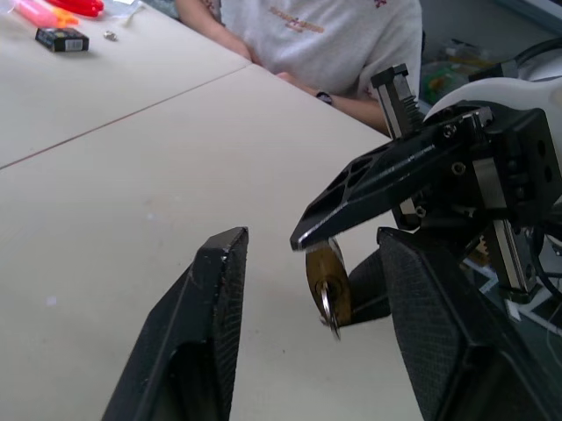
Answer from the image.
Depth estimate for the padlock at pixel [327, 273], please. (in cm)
11.0 cm.
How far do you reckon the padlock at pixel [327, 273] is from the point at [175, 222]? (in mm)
176 mm.
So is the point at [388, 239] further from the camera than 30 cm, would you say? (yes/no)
No.
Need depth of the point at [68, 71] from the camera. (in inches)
13.9 in.
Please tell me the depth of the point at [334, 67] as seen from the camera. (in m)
0.731 m.
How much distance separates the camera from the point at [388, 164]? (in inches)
4.3 in.
